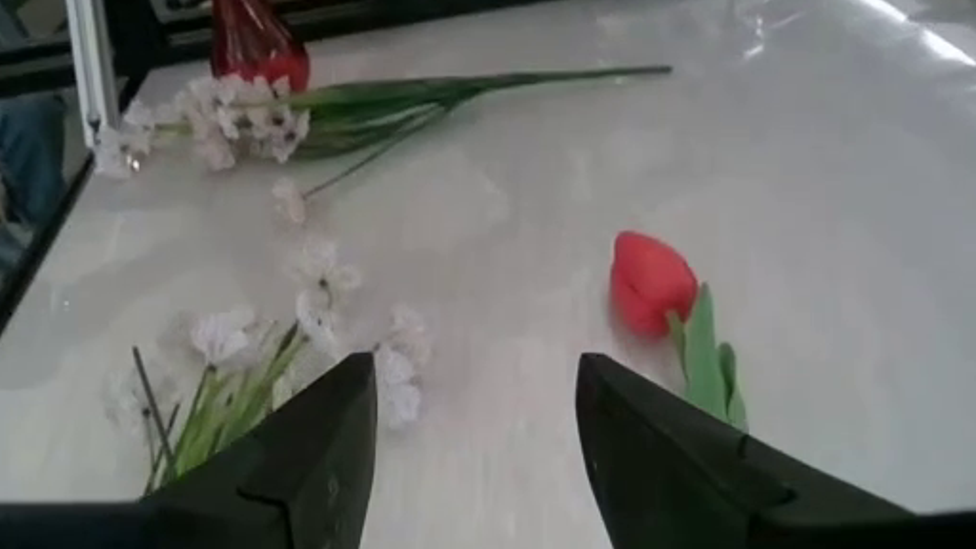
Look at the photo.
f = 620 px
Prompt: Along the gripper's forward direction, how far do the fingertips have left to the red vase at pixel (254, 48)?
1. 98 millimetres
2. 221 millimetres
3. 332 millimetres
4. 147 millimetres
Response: 3

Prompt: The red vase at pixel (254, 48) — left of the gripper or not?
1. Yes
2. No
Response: 1

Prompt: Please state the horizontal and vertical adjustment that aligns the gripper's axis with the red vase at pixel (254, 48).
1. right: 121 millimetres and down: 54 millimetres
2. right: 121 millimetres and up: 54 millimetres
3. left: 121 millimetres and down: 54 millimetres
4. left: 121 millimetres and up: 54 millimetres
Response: 4

